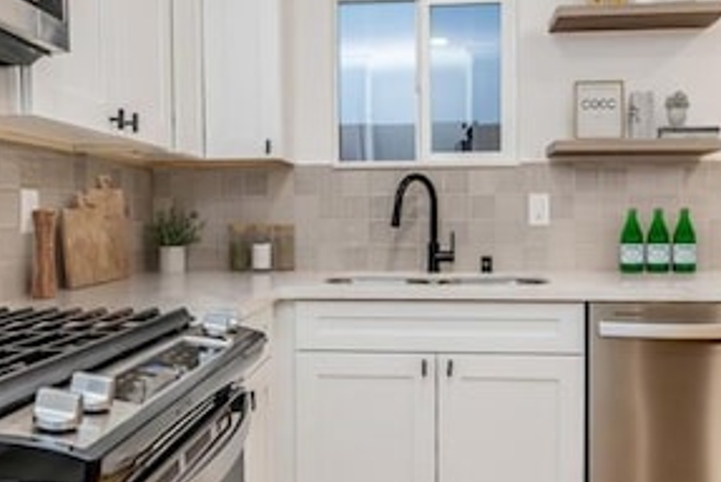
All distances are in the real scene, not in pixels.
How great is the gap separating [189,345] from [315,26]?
2049 millimetres

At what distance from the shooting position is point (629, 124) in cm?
293

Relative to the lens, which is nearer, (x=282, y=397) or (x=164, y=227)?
(x=282, y=397)

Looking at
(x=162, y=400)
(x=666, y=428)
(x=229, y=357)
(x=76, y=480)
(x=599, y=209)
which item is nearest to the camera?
(x=76, y=480)

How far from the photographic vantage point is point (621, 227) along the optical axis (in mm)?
2987

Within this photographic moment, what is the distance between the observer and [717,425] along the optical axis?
7.77 feet

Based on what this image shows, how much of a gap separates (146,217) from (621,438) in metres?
1.92

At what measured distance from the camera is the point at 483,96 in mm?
3094

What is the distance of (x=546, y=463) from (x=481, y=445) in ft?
0.68

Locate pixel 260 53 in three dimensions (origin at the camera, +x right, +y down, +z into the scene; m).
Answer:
(-0.36, -0.67, 2.76)

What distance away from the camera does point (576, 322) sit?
2.41 m

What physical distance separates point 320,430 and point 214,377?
139 cm

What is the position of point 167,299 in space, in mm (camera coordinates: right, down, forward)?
(-516, 157, 2060)

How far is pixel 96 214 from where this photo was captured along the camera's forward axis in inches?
95.2

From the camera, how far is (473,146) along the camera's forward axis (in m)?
3.09

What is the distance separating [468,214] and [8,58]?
6.39 ft

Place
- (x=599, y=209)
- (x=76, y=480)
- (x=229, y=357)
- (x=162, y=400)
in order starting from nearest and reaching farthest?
1. (x=76, y=480)
2. (x=162, y=400)
3. (x=229, y=357)
4. (x=599, y=209)

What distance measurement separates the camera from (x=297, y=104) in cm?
308

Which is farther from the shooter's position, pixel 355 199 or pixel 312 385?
pixel 355 199

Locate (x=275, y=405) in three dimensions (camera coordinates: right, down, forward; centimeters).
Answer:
(-27, 52, 246)

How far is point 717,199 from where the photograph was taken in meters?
2.95

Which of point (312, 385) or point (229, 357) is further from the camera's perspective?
point (312, 385)

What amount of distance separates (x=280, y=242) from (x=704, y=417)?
5.36 ft
